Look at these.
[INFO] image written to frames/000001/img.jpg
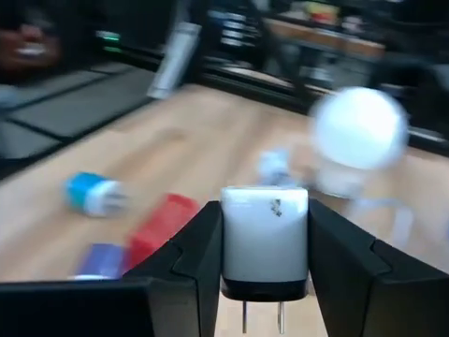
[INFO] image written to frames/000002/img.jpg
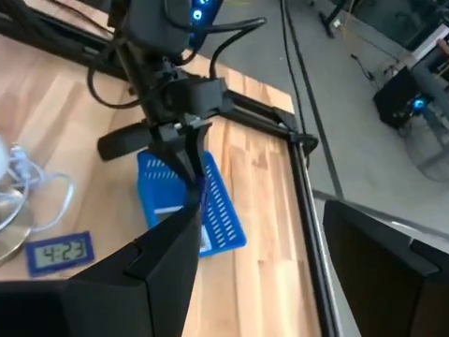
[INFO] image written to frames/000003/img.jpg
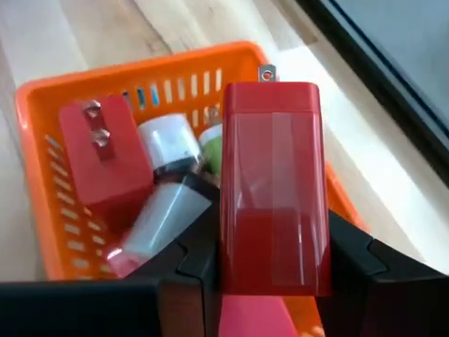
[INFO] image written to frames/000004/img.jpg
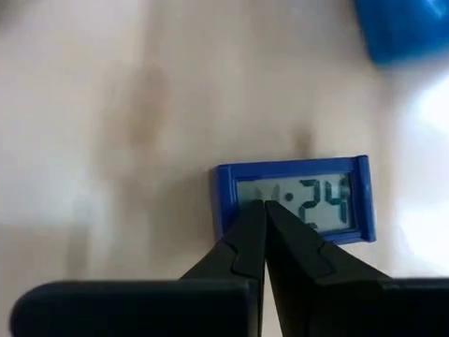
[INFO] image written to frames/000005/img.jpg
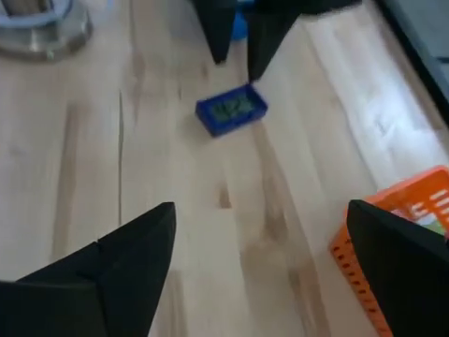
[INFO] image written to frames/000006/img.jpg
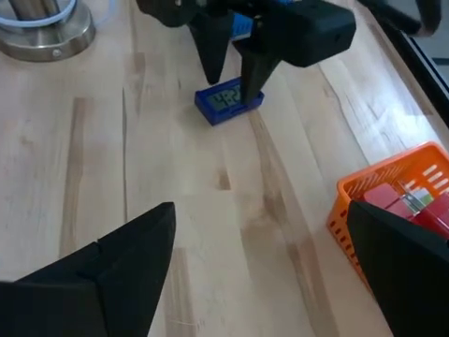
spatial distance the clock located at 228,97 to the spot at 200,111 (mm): 31
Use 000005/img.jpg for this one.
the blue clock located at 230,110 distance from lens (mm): 288
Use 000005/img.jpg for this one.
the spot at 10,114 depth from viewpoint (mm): 265
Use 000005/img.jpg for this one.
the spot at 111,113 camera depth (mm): 282
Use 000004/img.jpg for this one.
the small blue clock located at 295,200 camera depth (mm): 109
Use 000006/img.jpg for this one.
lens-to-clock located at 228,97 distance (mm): 303
